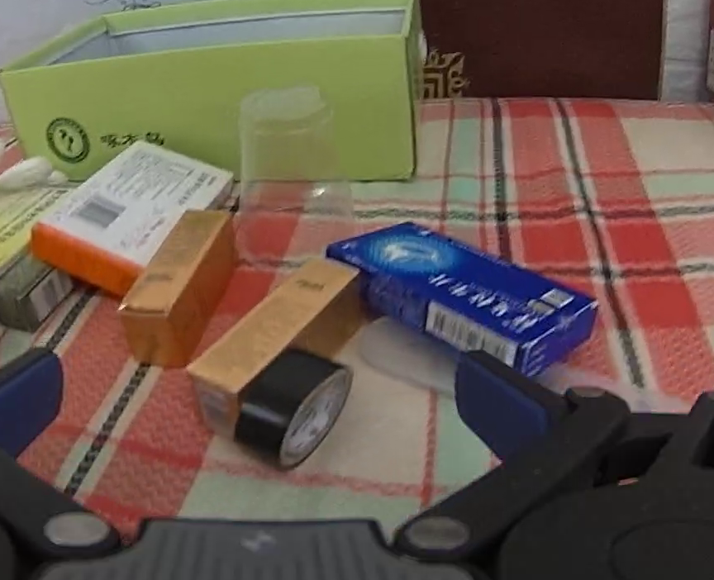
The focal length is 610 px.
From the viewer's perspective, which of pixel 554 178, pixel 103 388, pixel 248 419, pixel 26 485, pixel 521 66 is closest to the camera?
pixel 26 485

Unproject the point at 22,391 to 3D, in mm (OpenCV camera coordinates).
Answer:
(-61, 21, 101)

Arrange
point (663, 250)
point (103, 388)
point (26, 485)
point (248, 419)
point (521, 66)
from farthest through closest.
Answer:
point (521, 66)
point (663, 250)
point (103, 388)
point (248, 419)
point (26, 485)

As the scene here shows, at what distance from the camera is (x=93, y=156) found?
38.3cm

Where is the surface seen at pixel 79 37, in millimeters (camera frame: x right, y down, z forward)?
(-227, -207, 441)

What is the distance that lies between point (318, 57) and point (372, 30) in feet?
0.511

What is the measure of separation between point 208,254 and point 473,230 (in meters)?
0.142

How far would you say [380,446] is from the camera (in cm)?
21.8

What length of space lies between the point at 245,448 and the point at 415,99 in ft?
0.796

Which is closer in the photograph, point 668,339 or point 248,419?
point 248,419

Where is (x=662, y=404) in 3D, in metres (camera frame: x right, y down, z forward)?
(0.122, 0.048, 0.220)

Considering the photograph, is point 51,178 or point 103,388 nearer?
point 103,388

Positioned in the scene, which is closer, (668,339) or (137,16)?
(668,339)

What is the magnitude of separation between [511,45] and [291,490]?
39.4 centimetres

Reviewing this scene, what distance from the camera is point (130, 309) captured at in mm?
238

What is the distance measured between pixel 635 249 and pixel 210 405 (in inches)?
8.81

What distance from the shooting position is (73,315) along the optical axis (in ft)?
0.916

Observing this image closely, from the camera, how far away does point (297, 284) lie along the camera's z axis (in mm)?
249

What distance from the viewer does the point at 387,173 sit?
36.5 centimetres

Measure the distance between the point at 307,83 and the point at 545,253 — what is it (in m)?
0.161

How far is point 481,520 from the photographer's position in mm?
65

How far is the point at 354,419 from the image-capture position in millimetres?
230

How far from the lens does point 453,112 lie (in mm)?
445
